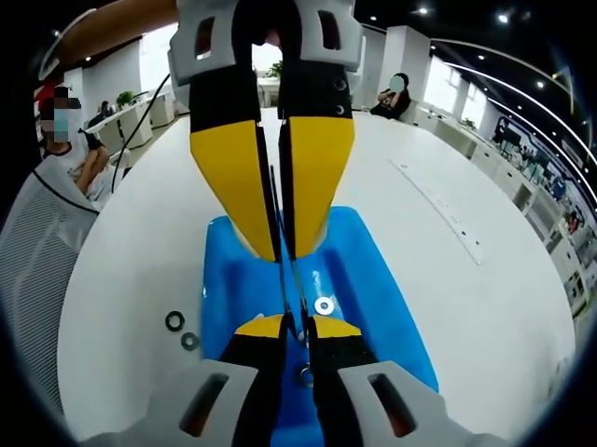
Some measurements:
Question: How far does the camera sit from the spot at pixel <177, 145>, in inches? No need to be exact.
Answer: 15

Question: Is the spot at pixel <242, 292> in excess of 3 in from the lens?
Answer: Yes

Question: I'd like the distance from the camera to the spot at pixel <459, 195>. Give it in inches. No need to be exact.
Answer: 13

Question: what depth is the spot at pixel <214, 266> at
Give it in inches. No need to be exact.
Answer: 5

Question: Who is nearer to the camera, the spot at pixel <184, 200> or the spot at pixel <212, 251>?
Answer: spot at pixel <212, 251>

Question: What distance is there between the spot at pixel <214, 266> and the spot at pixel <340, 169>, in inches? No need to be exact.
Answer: 4

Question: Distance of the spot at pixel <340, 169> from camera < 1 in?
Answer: No

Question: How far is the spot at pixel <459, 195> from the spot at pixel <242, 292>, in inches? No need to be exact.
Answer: 18

